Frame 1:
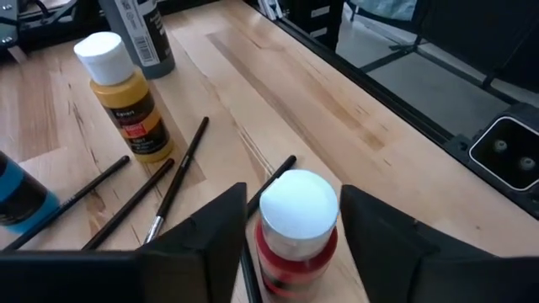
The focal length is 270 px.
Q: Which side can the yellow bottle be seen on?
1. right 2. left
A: 2. left
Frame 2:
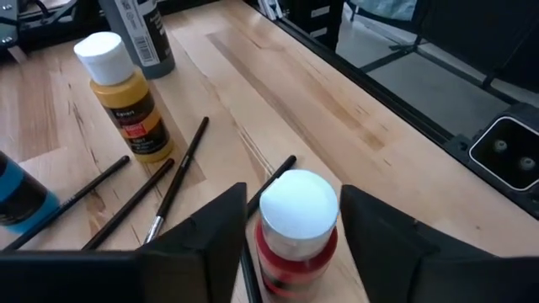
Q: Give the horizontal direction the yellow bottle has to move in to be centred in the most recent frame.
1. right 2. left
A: 1. right
